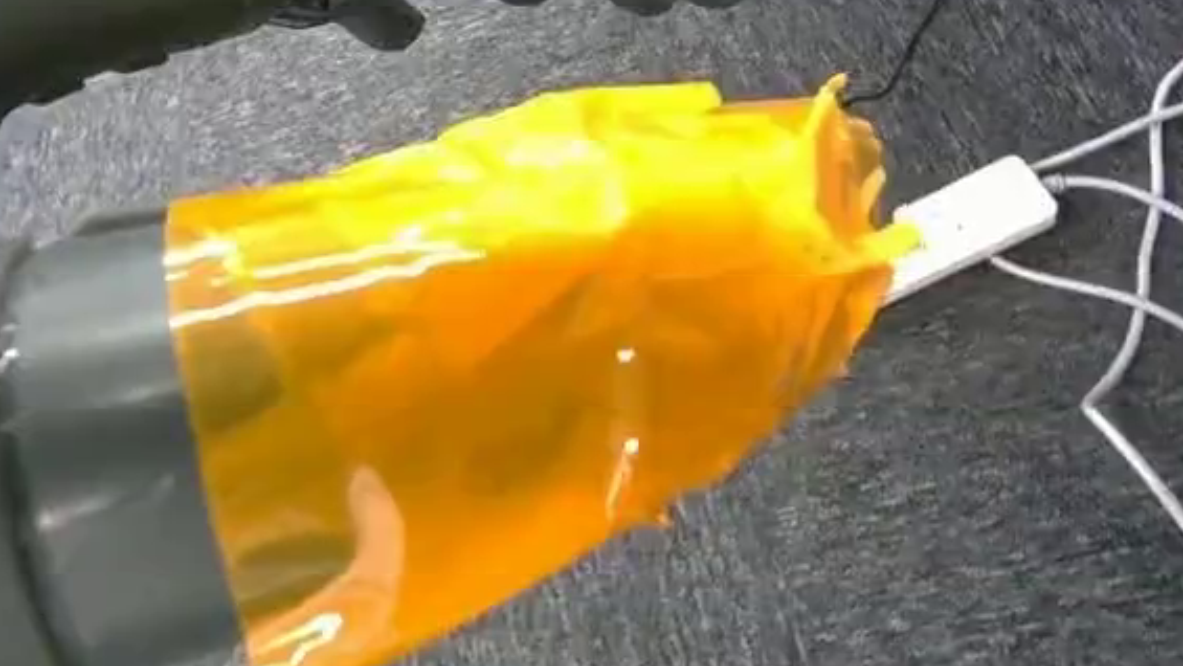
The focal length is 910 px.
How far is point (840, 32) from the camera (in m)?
0.94
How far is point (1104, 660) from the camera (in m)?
0.60
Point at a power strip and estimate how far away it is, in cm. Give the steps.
Location: (987, 212)
Endpoints: (941, 190), (975, 262)
Apparent size = sqrt((975 - 941)^2 + (262 - 190)^2) = 80 px
Actual size: about 6.8 cm
Distance = focal length * actual size / apparent size = 910 * 6.8 / 80 = 77.3 cm
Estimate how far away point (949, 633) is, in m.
0.64
